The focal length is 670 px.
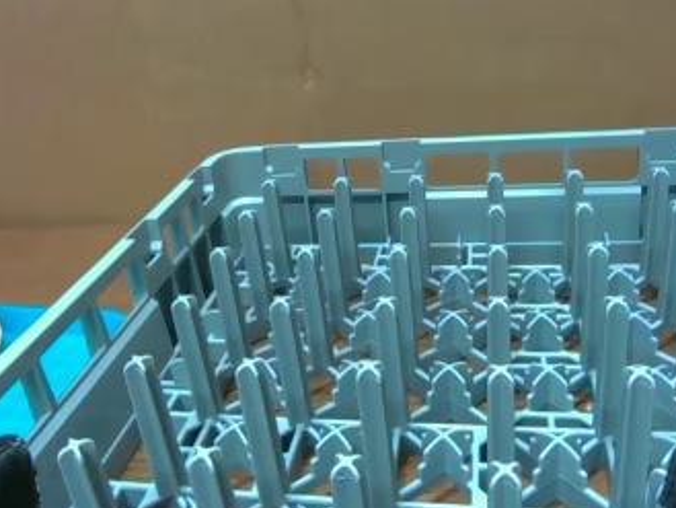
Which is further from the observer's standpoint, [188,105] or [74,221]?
[74,221]

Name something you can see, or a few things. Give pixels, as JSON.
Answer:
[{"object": "grey dish rack", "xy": [522, 375]}]

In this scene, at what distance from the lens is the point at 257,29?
573 millimetres

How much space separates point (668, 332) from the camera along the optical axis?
0.417 m

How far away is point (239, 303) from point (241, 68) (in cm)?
26.9

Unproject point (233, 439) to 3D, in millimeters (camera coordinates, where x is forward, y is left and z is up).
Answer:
(328, 51, -90)

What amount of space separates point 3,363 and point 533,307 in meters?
0.315

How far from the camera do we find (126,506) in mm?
329

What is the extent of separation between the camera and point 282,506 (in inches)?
12.06

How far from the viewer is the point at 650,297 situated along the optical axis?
1.481 ft

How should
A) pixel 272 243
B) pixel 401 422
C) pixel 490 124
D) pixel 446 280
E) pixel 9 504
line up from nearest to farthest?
1. pixel 9 504
2. pixel 401 422
3. pixel 446 280
4. pixel 272 243
5. pixel 490 124

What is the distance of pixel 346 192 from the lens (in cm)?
48.6

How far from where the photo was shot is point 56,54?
62.0 centimetres

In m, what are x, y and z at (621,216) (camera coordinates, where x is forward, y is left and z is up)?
(0.467, -0.201, 0.026)

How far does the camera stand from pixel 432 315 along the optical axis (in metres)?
0.447

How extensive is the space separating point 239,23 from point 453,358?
0.350 meters

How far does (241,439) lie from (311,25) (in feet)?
1.211

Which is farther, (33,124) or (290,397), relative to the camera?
(33,124)
